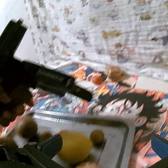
Q1. From where this photo was taken, how far away is the small brown fruit near <97, 136>?
(A) 241 mm
(B) 127 mm
A1. (A) 241 mm

Q2. ok so the metal tray near <125, 127> and the point at <15, 114>, which one is further away from the camera in this shot
(A) the point at <15, 114>
(B) the metal tray near <125, 127>
A2. (B) the metal tray near <125, 127>

Q3. Tell me the distance from the viewpoint to the point at <38, 1>.
(A) 312 mm
(B) 634 mm
A3. (B) 634 mm

Q4. How far is it from the small brown fruit near <97, 136> over to the metal tray near <125, 127>?
(A) 14 mm
(B) 63 mm
(C) 30 mm
A4. (B) 63 mm

Q5. is the point at <108, 101> behind the point at <113, 162> depth-wise
(A) Yes
(B) No
A5. (A) Yes

Q6. how far away is the point at <15, 114> from the point at <113, 162>
(A) 387 mm
(B) 180 mm
A6. (B) 180 mm

